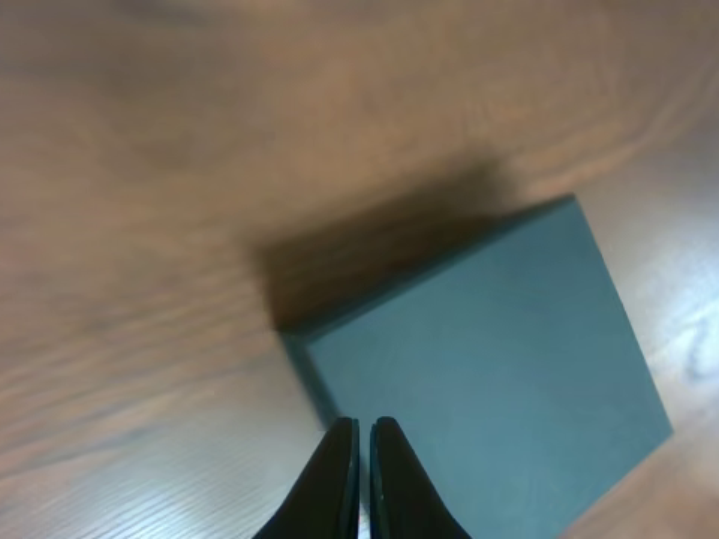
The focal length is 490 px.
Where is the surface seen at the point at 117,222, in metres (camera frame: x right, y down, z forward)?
(-0.147, -0.029, 0.296)

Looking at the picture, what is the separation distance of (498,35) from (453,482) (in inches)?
13.85

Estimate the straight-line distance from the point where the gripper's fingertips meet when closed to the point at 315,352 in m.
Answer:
0.156

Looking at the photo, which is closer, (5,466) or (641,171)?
(5,466)

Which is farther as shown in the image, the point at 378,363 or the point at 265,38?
the point at 265,38

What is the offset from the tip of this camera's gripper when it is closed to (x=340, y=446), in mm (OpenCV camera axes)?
(-3, -5, -17)

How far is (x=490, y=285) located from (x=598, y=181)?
0.222 meters

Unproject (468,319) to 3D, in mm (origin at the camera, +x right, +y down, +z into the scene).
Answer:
(62, 29, 279)

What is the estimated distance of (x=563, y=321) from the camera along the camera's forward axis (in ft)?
0.995

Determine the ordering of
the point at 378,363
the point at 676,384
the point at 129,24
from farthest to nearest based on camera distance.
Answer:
the point at 676,384 > the point at 129,24 > the point at 378,363

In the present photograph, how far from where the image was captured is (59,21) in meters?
0.293

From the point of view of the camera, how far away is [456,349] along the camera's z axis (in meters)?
0.275

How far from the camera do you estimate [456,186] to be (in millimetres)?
382

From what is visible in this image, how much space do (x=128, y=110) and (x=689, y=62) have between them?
20.87 inches

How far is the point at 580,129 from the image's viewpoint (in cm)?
43.3

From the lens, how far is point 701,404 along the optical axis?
0.463m

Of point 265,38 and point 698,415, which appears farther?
point 698,415

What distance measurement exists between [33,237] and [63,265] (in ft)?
0.074

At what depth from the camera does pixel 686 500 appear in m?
0.448

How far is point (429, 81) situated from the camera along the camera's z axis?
38.1 cm

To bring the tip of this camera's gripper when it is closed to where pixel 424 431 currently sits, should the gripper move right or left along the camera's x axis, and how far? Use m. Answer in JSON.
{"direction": "right", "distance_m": 0.036}

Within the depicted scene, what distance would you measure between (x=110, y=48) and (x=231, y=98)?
7.7 centimetres

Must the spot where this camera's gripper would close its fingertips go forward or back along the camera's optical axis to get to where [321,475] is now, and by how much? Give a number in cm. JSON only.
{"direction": "back", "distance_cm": 2.6}

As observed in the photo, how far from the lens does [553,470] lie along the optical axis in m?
0.294

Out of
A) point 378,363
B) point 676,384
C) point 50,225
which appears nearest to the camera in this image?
point 378,363

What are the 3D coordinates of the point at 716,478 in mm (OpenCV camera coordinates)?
(347, 203, 464)

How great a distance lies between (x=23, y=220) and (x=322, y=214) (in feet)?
0.591
